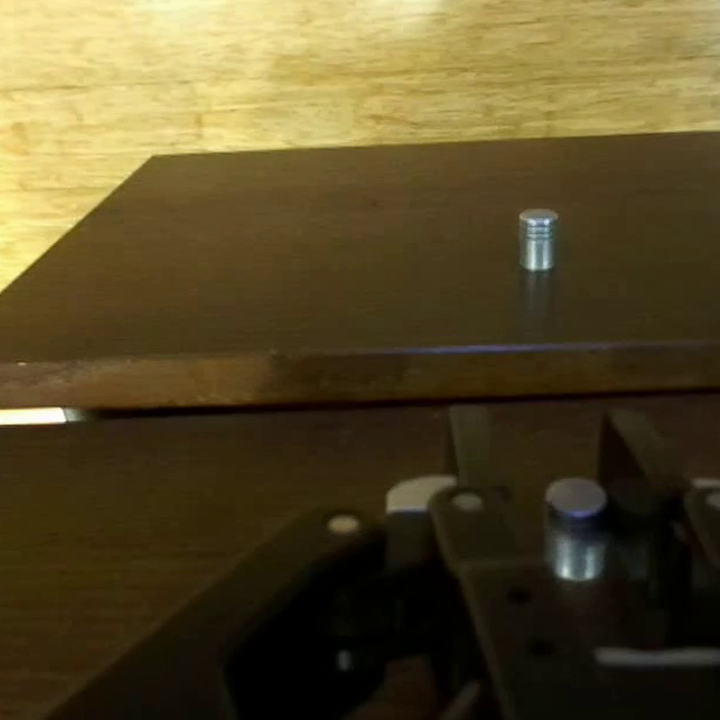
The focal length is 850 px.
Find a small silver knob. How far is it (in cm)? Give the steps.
Pixel: (537, 220)
Opposite edges: (538, 209), (538, 270)
Apparent size = 270 − 209 = 61 px
Actual size ≈ 1.9 cm
Depth = focal length × actual size ÷ apparent size = 850 × 1.9 ÷ 61 = 26.5 cm
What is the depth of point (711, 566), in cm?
11.4
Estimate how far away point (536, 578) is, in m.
0.101
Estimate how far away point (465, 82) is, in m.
1.128
